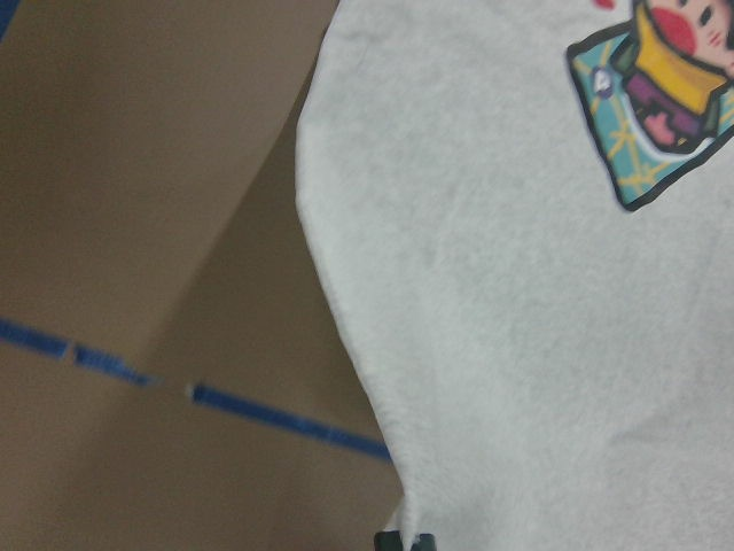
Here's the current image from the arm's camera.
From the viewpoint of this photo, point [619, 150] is 398 millimetres away.
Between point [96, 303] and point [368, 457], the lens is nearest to point [96, 303].
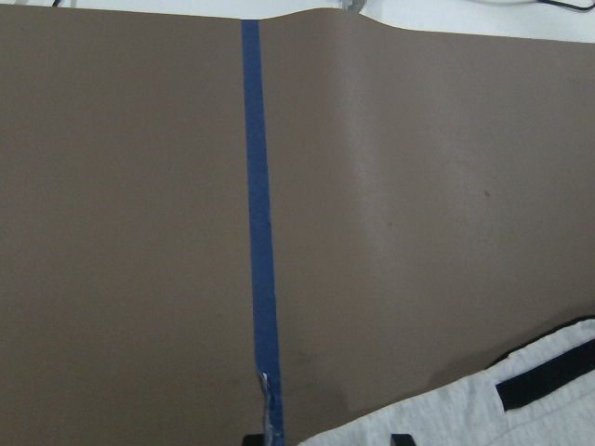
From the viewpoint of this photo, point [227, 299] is 187 millimetres away.
